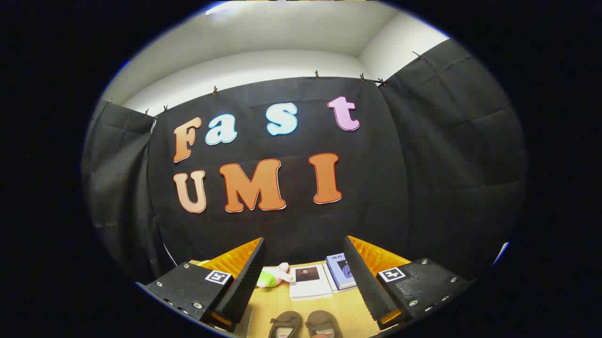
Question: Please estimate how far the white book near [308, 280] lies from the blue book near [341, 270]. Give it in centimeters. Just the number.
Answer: 16

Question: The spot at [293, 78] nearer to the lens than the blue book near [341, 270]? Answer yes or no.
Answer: No.

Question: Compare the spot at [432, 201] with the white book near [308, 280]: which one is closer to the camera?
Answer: white book near [308, 280]

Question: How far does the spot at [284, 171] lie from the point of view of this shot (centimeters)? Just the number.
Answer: 84

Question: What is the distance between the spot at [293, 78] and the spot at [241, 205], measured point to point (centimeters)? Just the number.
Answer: 108

